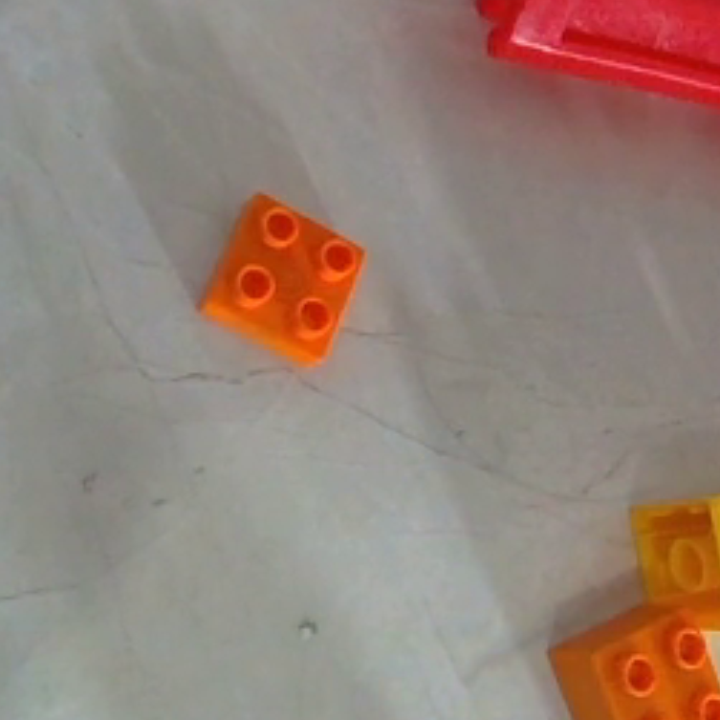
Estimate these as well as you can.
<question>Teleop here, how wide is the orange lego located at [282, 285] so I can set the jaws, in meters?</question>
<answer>0.031</answer>
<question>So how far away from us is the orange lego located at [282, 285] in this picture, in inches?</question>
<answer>10.5</answer>
